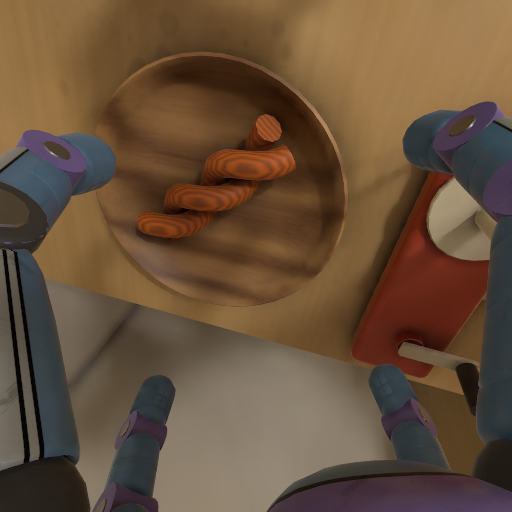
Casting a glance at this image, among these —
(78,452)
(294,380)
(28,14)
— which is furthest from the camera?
(294,380)

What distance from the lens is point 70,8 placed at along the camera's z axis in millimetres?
268

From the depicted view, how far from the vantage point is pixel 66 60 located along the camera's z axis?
28.9 cm

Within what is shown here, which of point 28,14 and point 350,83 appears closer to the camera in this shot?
point 350,83

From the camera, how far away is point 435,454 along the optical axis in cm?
15.1

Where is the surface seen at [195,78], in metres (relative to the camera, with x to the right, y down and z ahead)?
(-0.048, -0.140, 0.261)

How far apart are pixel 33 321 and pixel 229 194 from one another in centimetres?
22.1

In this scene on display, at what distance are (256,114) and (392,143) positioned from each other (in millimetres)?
113

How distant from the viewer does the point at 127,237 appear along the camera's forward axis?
34.0 cm

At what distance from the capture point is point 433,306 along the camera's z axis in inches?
12.00

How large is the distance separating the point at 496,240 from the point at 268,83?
0.215m

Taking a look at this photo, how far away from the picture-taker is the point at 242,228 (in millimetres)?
334

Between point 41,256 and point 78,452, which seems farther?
point 41,256

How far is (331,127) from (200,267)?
0.192 meters

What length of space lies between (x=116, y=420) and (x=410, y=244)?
66.1cm

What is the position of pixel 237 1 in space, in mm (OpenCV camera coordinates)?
(-13, -185, 242)

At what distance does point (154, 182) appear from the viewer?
0.327 metres

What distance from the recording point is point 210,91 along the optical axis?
0.876 ft

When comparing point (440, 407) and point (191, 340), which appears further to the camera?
point (191, 340)

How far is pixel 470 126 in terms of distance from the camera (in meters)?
0.101

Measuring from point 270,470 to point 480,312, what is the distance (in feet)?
1.671

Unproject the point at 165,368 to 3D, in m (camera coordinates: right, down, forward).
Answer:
(-0.214, 0.266, 0.787)

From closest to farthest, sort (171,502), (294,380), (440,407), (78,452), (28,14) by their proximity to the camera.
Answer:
(78,452) → (28,14) → (171,502) → (440,407) → (294,380)
